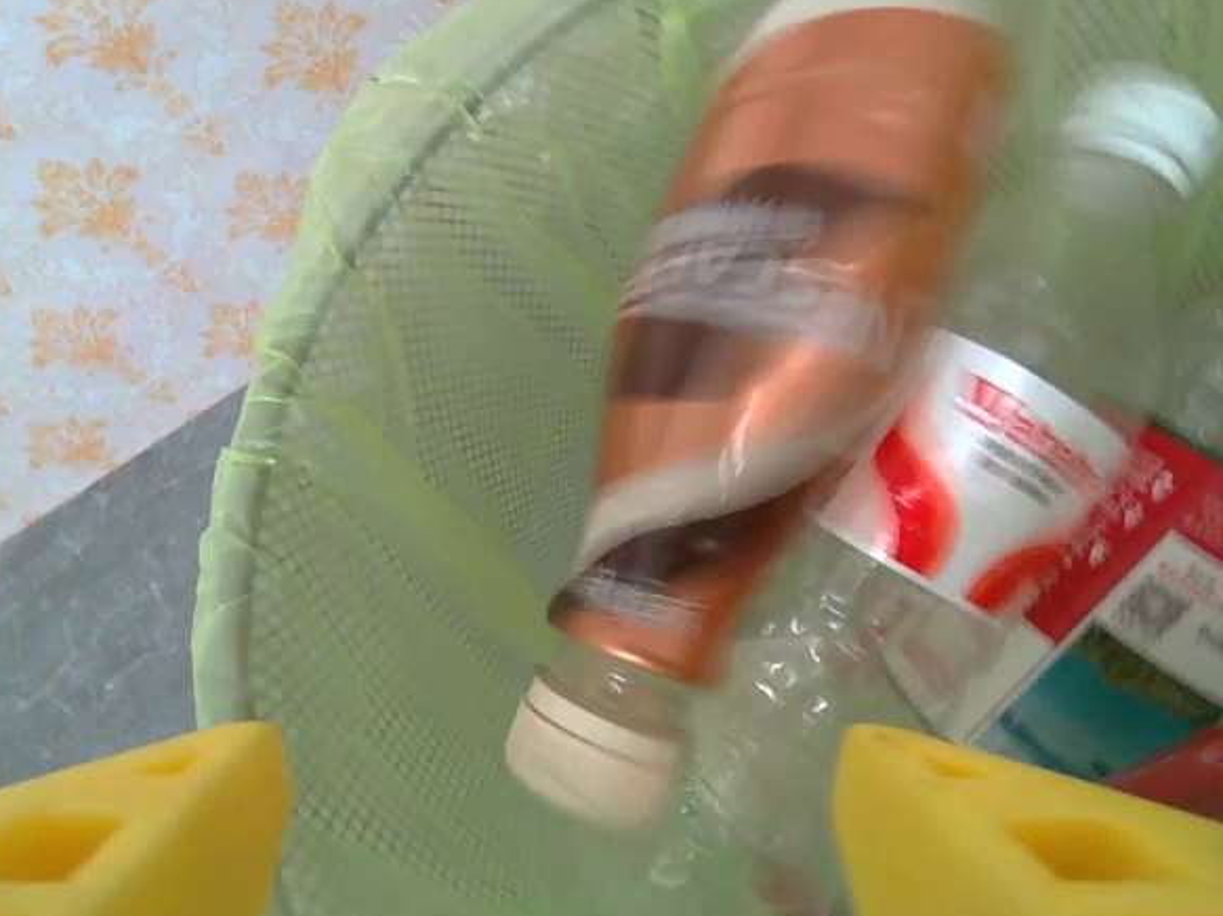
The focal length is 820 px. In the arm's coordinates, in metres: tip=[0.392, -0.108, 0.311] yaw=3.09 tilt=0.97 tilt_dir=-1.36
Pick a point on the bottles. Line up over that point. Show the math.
Bottles: at (782, 335)
Spot straight below the gripper: (732, 813)
Offset right in the image: about 0.028 m
Offset up in the image: about 0.074 m
Image right, in the arm's axes = (cos(yaw), sin(yaw)) = (cos(3.09), sin(3.09)) = (-0.999, 0.052)
Image up, in the arm's axes = (-sin(yaw), cos(yaw)) = (-0.052, -0.999)
Move = offset right * image right + offset up * image up = 0.028 * (-0.999, 0.052) + 0.074 * (-0.052, -0.999) = (-0.032, -0.072) m
Goal = tip + move = (0.392, -0.108) + (-0.032, -0.072) = (0.360, -0.180) m
Distance to move = sqrt((-0.032)^2 + (-0.072)^2) = 0.079 m
Lined up before moving (within 0.02 m)? 0.079 >= 0.02, so no
